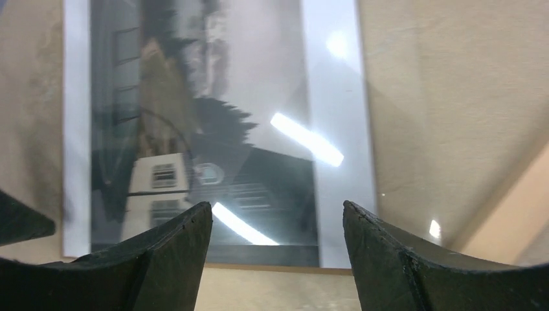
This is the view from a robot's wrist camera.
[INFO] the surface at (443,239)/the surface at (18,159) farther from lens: The surface at (18,159).
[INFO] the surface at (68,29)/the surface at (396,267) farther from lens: The surface at (68,29).
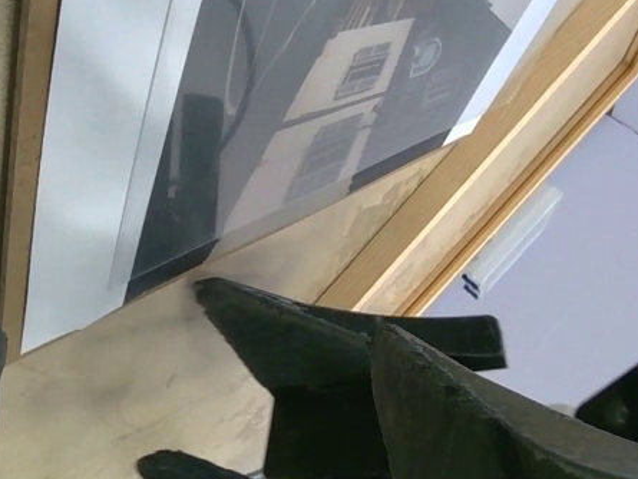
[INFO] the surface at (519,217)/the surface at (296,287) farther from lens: The surface at (519,217).
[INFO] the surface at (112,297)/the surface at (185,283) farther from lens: The surface at (185,283).
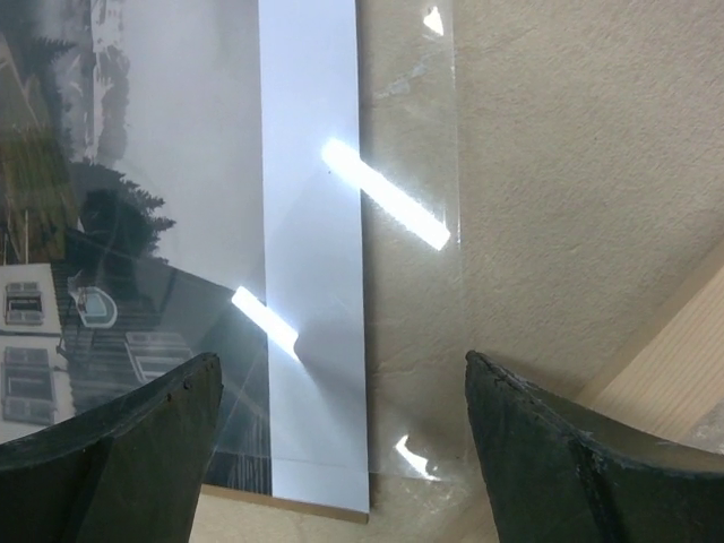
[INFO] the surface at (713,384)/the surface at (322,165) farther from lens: The surface at (322,165).
